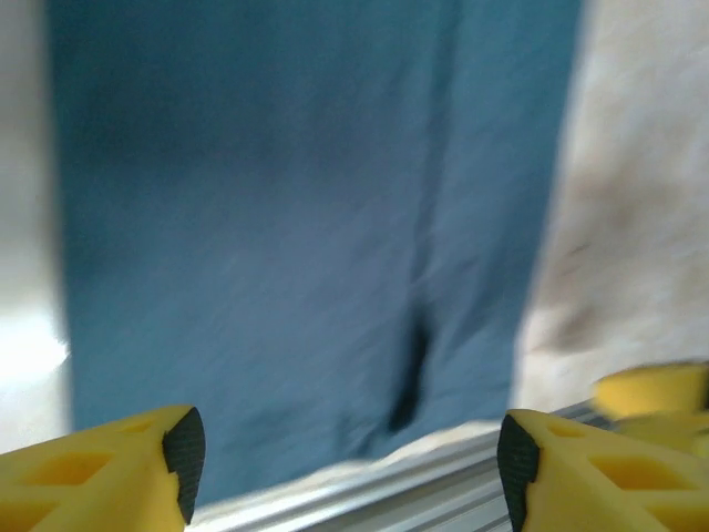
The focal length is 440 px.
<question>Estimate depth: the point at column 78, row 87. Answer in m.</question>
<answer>~0.123 metres</answer>
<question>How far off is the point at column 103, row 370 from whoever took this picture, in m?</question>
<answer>~0.147 metres</answer>
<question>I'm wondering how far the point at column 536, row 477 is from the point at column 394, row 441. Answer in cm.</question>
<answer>~17.1 centimetres</answer>
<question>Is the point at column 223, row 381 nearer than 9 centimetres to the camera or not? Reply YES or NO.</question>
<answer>NO</answer>
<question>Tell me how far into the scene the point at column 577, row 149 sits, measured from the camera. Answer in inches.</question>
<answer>~10.4 inches</answer>
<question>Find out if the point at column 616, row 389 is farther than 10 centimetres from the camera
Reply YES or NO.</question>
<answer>YES</answer>
